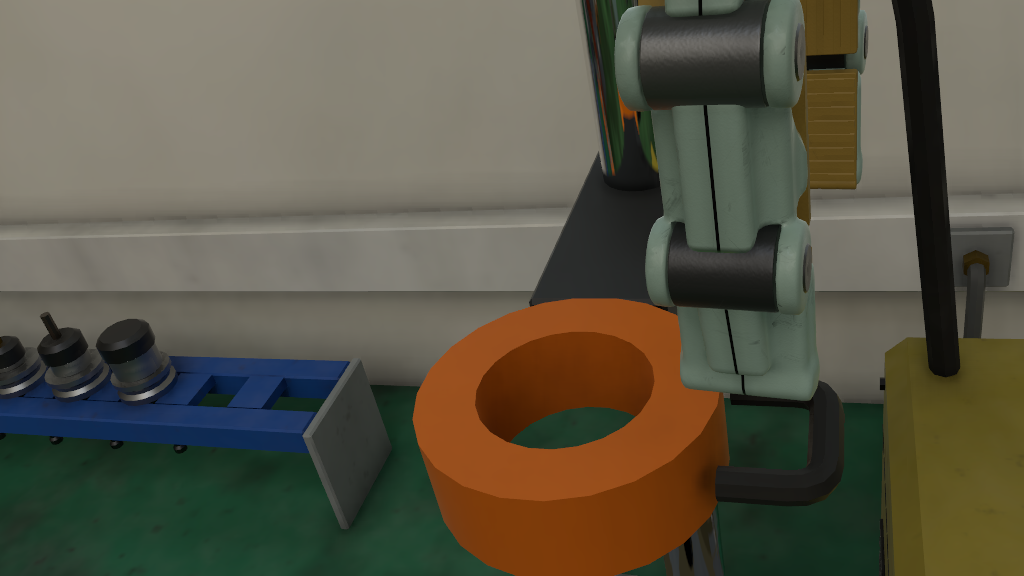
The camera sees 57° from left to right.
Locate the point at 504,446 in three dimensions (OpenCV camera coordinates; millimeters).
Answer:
(-3, 56, 331)

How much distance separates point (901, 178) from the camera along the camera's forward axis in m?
0.823

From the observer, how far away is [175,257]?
1084 mm

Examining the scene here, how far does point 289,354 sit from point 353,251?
238 mm

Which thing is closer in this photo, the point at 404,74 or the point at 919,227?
the point at 919,227

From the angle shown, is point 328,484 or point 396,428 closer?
point 328,484

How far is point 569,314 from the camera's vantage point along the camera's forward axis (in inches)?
15.39

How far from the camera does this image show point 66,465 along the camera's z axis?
1.144 meters

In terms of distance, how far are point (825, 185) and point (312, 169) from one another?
0.755 metres

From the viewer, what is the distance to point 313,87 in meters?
0.941

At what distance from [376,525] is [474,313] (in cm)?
25.2

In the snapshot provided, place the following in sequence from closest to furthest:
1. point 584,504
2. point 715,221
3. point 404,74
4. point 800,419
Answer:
point 715,221 → point 584,504 → point 404,74 → point 800,419

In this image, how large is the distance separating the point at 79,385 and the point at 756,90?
39.08 inches

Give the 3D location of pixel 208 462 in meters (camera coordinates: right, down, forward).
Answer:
(-0.353, 0.203, 1.095)

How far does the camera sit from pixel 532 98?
88.0 centimetres

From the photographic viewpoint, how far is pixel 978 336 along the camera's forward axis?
81.1 cm

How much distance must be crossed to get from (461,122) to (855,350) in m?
0.451

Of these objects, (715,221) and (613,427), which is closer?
(715,221)

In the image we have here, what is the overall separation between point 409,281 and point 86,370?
14.34 inches

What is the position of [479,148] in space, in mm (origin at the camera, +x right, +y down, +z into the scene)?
(-32, -137, 927)

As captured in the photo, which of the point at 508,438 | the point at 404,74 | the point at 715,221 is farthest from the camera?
the point at 404,74

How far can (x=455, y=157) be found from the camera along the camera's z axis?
941 millimetres

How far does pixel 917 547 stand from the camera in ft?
1.417
